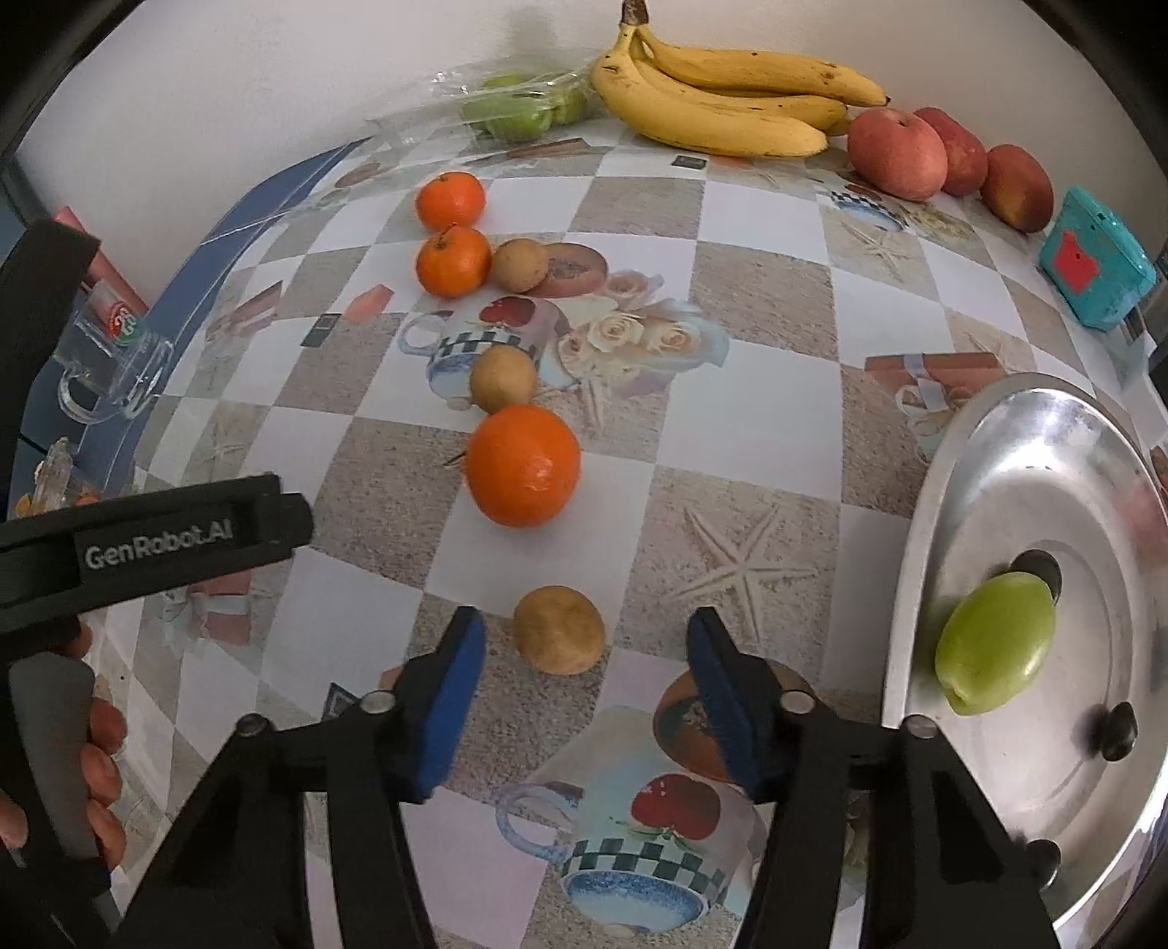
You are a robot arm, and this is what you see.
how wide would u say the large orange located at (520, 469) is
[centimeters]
3.4
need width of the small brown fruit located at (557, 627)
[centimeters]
2.5
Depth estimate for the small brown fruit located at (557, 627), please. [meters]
0.113
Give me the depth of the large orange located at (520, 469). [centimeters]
12.2
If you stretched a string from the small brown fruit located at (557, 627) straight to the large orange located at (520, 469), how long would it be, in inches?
1.7
